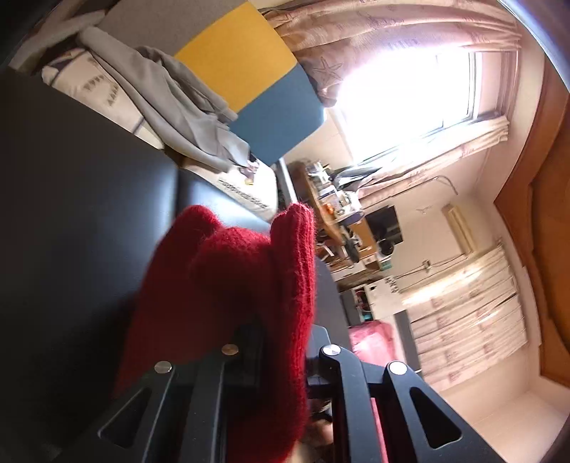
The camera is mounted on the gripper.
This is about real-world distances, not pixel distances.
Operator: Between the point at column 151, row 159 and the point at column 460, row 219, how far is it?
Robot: 3.73 meters
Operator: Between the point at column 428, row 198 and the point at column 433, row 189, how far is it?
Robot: 0.24 meters
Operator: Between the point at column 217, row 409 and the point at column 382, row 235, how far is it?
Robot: 3.02 meters
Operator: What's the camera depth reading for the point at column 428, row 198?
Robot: 2.43 meters
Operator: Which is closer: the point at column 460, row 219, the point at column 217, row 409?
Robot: The point at column 217, row 409
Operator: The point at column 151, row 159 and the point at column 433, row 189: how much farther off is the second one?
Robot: 1.91 meters
